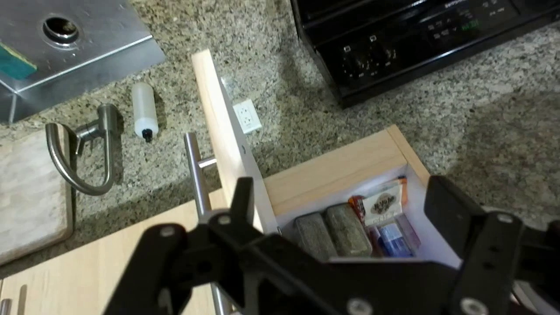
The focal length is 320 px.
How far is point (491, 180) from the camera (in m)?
0.711
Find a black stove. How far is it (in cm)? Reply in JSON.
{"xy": [415, 43], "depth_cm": 83.1}
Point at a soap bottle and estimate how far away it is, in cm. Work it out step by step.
Position in the image: (144, 107)
Opposite edges: (133, 113), (155, 111)
Size in the image = √((155 − 133)² + (113 − 111)²) = 22 px
True size ≈ 6.2 cm
Distance = focal length × true size ÷ size in the image = 320 × 6.2 ÷ 22 = 90.2 cm
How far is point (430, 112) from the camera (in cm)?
82.7
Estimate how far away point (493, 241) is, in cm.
9.6
